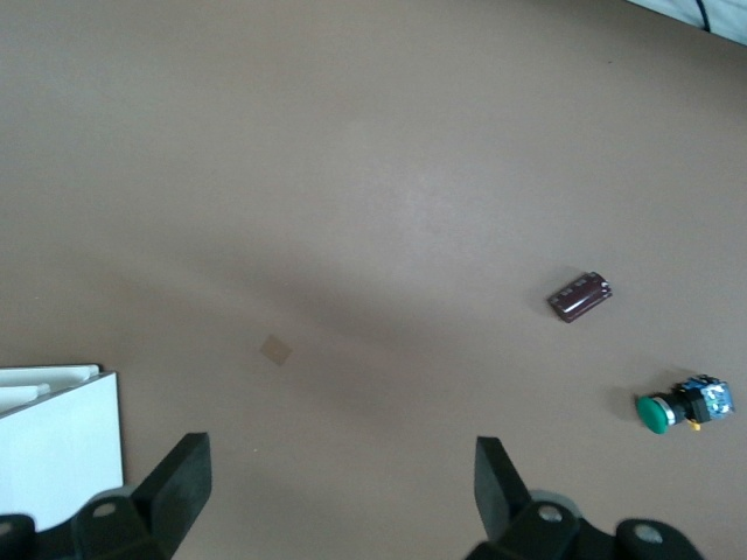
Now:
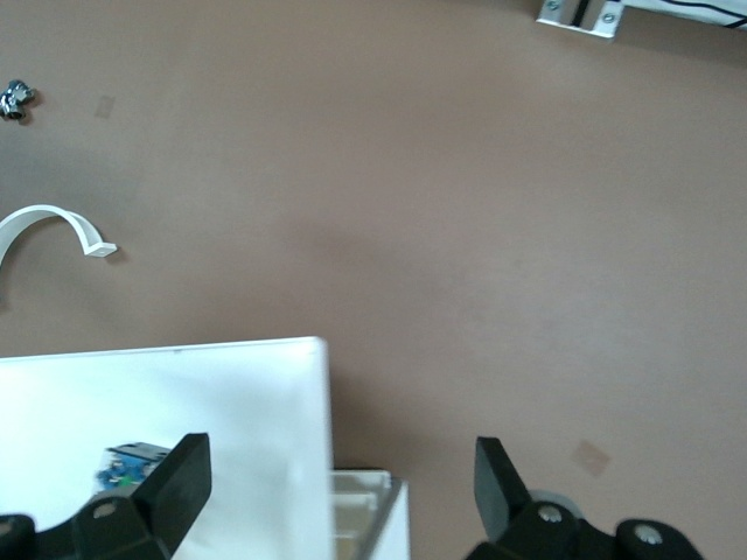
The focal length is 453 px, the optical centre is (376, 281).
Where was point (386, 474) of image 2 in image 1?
[94, 368]
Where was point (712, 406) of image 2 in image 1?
[377, 303]
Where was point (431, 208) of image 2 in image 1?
[134, 113]
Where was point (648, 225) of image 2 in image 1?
[335, 135]
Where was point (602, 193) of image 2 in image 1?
[296, 100]
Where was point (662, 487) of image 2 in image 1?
[333, 371]
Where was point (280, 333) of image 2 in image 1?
out of view
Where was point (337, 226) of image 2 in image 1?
[43, 131]
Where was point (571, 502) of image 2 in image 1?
[259, 386]
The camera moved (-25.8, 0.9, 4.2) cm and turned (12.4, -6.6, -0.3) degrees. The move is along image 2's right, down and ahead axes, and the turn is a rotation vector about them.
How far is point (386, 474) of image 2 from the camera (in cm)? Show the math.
Same point in image 1: (94, 368)
Lens distortion: small
With the camera's turn undone = (94, 368) rotated by (-12.4, 6.6, 0.3) degrees = (146, 465)
Disparity in x = 146 - 386 = -240 px
Pixels from centre = 146 - 376 = -230 px
Depth = (focal length * move right - pixels from centre * move ahead) / disparity = (453 * (-25.8) - (-230) * 4.2) / (-240) = (-11687.4 - (-966)) / (-240) = -10721.4 / (-240) = 44.7 cm
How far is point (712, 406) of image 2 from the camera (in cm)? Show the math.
Same point in image 1: (377, 303)
Lens distortion: small
With the camera's turn undone = (377, 303) rotated by (-12.4, 6.6, 0.3) degrees = (430, 405)
Disparity in x = 430 - 712 = -282 px
Pixels from centre = 430 - 376 = 54 px
Depth = (focal length * move right - pixels from centre * move ahead) / disparity = (453 * (-25.8) - 54 * 4.2) / (-282) = (-11687.4 - 226.8) / (-282) = -11914.2 / (-282) = 42.2 cm
